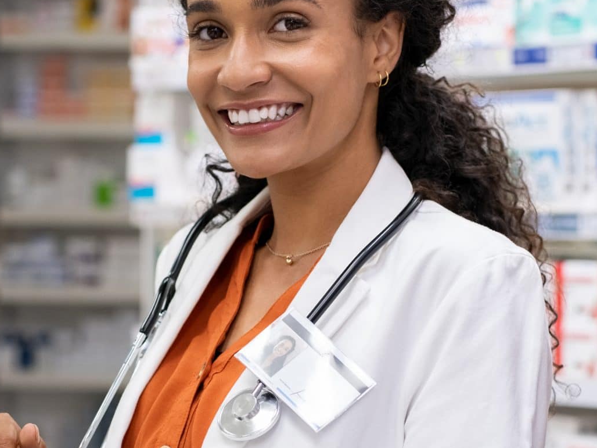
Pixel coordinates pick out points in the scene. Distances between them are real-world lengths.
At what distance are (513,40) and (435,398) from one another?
1.92 m

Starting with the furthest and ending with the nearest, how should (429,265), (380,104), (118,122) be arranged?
(118,122) > (380,104) > (429,265)

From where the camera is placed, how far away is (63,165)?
268 inches

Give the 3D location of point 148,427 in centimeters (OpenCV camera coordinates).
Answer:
(-19, 26, 179)

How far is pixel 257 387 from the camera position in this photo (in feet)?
5.31

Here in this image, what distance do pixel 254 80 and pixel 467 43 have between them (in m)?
1.72

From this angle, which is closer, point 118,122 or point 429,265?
point 429,265

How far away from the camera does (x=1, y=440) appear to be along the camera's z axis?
1.66 metres

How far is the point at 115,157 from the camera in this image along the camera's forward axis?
23.0 feet

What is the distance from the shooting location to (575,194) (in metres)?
3.23

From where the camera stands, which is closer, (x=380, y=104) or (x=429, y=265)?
(x=429, y=265)

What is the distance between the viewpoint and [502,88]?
12.5 feet

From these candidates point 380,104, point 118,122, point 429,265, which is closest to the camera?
point 429,265

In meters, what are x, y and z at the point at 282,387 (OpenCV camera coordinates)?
(-0.02, 0.19, 1.59)

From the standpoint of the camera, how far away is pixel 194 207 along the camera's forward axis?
243cm

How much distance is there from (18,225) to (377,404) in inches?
212

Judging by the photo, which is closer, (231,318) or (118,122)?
(231,318)

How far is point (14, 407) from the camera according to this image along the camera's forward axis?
6.88 metres

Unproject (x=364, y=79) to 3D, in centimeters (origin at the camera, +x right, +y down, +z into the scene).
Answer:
(8, -18, 180)

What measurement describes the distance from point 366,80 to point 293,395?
451 mm

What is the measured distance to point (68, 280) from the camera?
661 cm

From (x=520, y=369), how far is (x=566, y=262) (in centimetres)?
173

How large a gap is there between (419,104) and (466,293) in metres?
0.44
